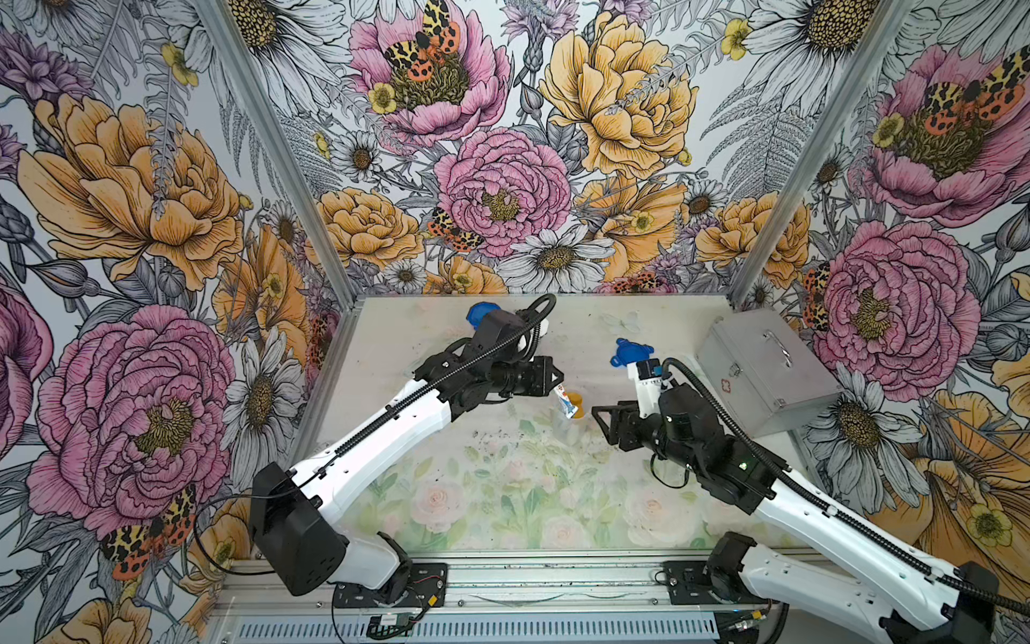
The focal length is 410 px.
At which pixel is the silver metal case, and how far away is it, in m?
(760, 354), 0.935 m
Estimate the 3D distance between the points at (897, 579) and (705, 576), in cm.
38.3
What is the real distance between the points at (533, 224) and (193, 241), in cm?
71.5
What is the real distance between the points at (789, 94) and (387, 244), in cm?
100.9
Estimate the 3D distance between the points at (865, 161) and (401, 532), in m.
1.178
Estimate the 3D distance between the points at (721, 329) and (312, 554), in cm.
90.1
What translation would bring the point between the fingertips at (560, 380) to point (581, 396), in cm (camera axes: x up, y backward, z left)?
-5.0, -12.6, -5.4
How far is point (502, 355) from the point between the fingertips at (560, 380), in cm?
19.4
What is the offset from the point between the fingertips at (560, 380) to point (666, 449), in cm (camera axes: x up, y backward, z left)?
-8.7, 14.3, -14.5
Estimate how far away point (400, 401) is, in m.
0.499
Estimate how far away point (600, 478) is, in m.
0.885
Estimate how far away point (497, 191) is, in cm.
101.0
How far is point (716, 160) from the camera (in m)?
0.951
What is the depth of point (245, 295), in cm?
82.2
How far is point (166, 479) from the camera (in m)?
0.638
